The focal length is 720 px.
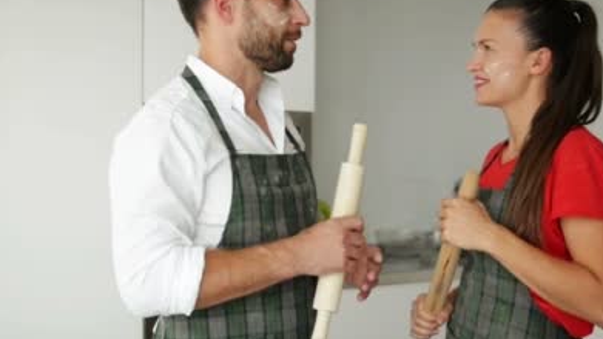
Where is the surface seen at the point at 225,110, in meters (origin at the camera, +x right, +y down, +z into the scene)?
(-0.13, -0.11, 1.29)

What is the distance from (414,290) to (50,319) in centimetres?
135

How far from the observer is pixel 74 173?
2378 mm

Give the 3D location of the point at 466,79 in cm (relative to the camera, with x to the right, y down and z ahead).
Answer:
(86, -47, 369)

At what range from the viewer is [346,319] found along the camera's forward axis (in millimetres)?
2702

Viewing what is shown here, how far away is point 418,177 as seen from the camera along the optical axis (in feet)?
11.6

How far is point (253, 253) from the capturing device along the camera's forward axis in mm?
1068

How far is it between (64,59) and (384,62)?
5.20ft

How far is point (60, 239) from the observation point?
7.77ft

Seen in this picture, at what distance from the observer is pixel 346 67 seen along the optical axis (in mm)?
3310

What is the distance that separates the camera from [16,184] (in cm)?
230

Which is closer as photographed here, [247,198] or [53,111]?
[247,198]

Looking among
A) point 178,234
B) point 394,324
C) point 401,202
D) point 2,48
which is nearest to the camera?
point 178,234

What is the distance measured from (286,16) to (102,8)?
1313mm

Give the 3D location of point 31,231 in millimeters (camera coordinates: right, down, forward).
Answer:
(-853, 198, 2329)

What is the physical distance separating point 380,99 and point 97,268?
1593 millimetres

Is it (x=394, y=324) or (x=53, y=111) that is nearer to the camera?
(x=53, y=111)

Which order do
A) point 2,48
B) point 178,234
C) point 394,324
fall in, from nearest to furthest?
point 178,234
point 2,48
point 394,324

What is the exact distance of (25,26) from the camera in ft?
7.60

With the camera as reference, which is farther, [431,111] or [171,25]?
[431,111]

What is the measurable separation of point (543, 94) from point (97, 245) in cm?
163

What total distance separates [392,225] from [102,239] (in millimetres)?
1501

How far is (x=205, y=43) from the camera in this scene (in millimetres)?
1331
